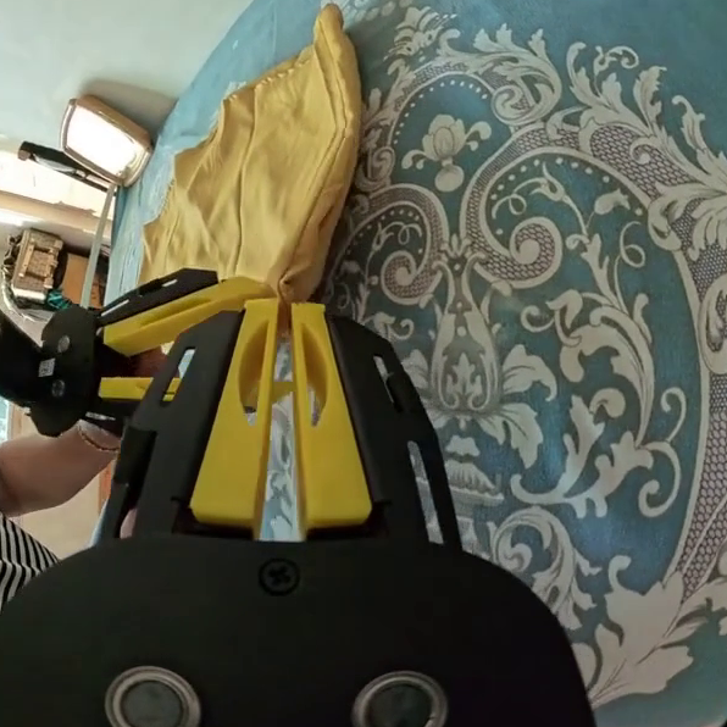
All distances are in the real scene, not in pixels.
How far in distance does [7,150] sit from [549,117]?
232.4 cm

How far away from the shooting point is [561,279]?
0.538 feet

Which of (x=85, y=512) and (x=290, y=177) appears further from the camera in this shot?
(x=85, y=512)

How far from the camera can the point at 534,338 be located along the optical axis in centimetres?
17.3

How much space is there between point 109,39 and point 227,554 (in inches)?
51.66

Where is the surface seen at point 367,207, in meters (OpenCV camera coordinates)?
(0.007, -0.126, 0.263)

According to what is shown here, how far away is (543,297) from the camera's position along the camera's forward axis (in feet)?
0.56

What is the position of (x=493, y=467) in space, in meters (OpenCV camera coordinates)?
(0.072, 0.057, 0.180)

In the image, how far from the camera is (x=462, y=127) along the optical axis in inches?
8.02

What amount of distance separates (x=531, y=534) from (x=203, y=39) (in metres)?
1.23

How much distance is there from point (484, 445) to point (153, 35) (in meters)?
1.24

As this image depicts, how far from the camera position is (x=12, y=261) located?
169.9 cm

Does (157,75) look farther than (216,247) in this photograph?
Yes

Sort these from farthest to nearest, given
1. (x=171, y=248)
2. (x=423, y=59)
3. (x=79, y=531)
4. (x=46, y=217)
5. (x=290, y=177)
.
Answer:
(x=79, y=531)
(x=46, y=217)
(x=171, y=248)
(x=290, y=177)
(x=423, y=59)

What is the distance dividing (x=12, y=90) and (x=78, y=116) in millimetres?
352

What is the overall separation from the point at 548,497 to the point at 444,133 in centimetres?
23.8

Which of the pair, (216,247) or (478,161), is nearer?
(478,161)

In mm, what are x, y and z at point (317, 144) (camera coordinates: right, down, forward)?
(-37, -215, 293)

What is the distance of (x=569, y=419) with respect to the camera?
0.516 ft

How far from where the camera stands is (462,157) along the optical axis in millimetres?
204

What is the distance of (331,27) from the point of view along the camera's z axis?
253 mm

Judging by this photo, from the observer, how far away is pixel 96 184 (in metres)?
1.30

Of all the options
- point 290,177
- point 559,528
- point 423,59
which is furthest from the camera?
point 290,177
